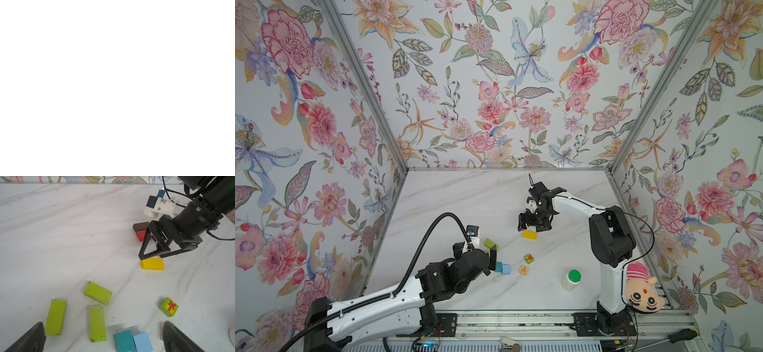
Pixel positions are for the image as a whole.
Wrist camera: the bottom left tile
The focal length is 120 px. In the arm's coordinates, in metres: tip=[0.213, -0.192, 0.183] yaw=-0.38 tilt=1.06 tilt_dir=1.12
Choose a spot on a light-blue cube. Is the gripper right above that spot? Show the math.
Light-blue cube: at (141, 343)
Where the gripper would land: (91, 339)
Error right in the image ≈ 0.091 m
Error up in the image ≈ -0.007 m
Image right, in the arm's axes = (cos(yaw), sin(yaw)) = (cos(-0.38), sin(-0.38)) = (0.929, -0.371)
Image up, in the arm's axes = (-sin(yaw), cos(yaw)) = (0.371, 0.929)
Move = error right * image right + error up * image up = 0.091 * (0.929, -0.371) + (-0.007) * (0.371, 0.929) = (0.082, -0.040) m
Target = tip + move = (0.213, -0.192) + (0.082, -0.040) = (0.295, -0.232) m
Distance to move = sqrt(0.082^2 + (-0.040)^2) = 0.091 m
Lined up (within 0.02 m)? 0.091 >= 0.02, so no
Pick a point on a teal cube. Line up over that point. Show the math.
Teal cube: at (124, 341)
Where the gripper would land: (91, 339)
Error right in the image ≈ 0.058 m
Error up in the image ≈ -0.004 m
Image right, in the arm's axes = (cos(yaw), sin(yaw)) = (cos(-0.38), sin(-0.38)) = (0.929, -0.371)
Image up, in the arm's axes = (-sin(yaw), cos(yaw)) = (0.371, 0.929)
Move = error right * image right + error up * image up = 0.058 * (0.929, -0.371) + (-0.004) * (0.371, 0.929) = (0.052, -0.025) m
Target = tip + move = (0.213, -0.192) + (0.052, -0.025) = (0.265, -0.217) m
Distance to move = sqrt(0.052^2 + (-0.025)^2) = 0.058 m
Already lined up (within 0.02 m)? 0.058 >= 0.02, so no
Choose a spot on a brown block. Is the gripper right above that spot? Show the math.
Brown block: at (141, 226)
Where the gripper would land: (91, 339)
Error right in the image ≈ 0.151 m
Error up in the image ≈ 0.305 m
Image right, in the arm's axes = (cos(yaw), sin(yaw)) = (cos(-0.38), sin(-0.38)) = (0.929, -0.371)
Image up, in the arm's axes = (-sin(yaw), cos(yaw)) = (0.371, 0.929)
Move = error right * image right + error up * image up = 0.151 * (0.929, -0.371) + 0.305 * (0.371, 0.929) = (0.253, 0.227) m
Target = tip + move = (0.213, -0.192) + (0.253, 0.227) = (0.466, 0.035) m
Distance to move = sqrt(0.253^2 + 0.227^2) = 0.340 m
Lined up (within 0.02 m)? 0.340 >= 0.02, so no
